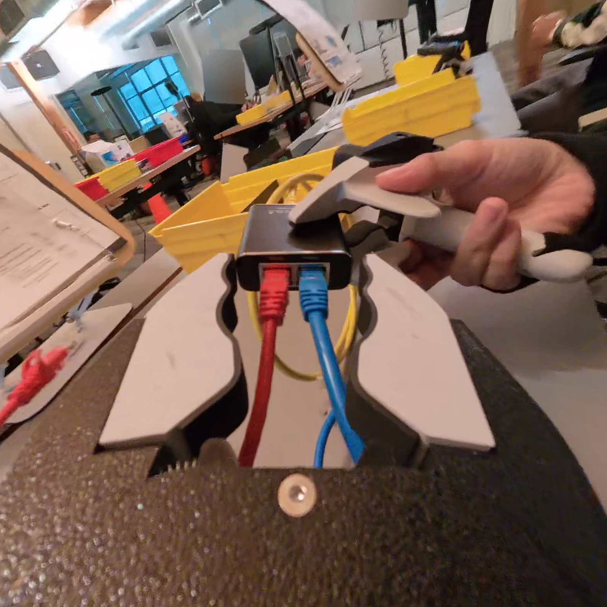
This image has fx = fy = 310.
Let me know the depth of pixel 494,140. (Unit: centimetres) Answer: 17.3 cm
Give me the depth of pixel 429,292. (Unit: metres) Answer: 0.322 m
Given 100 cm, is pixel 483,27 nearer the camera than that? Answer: nope
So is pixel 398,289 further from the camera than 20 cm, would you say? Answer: nope
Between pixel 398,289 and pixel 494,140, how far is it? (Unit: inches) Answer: 5.4 in
